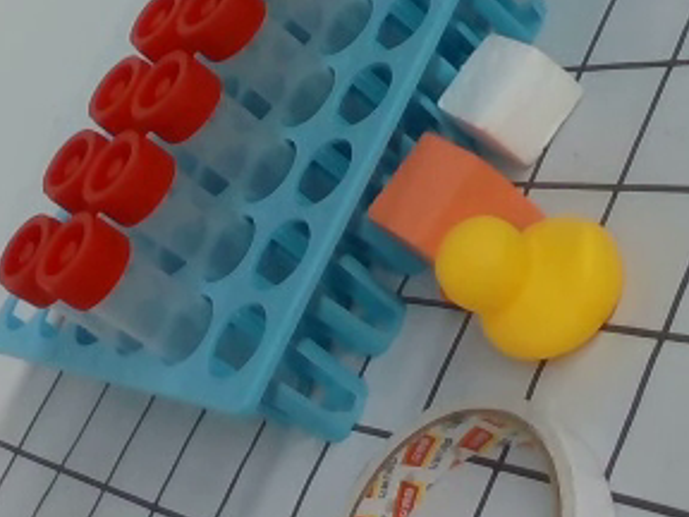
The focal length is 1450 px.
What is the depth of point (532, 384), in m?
0.433
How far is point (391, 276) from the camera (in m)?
0.503
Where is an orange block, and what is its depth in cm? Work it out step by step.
Location: (443, 187)
Endpoints: (424, 257), (489, 165)
Span in the image = √((489 − 424)² + (257 − 165)²) = 113 px
Physical span ≈ 3.5 cm
Depth = focal length × physical span / span in the image = 1450 × 3.5 / 113 = 44.9 cm
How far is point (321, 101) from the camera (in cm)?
52.4
